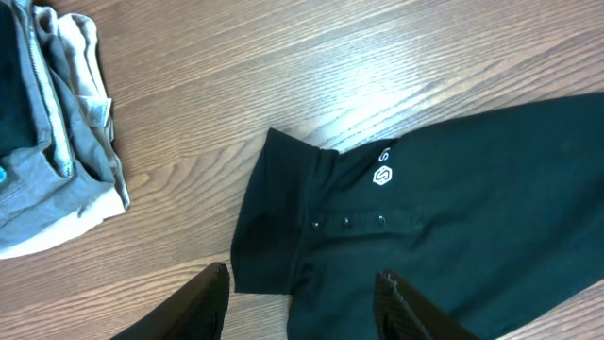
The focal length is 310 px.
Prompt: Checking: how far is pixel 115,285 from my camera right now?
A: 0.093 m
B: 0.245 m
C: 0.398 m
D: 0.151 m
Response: C

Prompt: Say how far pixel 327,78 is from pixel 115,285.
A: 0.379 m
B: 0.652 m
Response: A

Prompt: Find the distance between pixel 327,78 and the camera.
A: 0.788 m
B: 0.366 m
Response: B

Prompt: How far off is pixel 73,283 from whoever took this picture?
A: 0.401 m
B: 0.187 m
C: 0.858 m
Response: A

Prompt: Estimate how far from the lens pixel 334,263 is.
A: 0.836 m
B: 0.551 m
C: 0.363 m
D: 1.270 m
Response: C

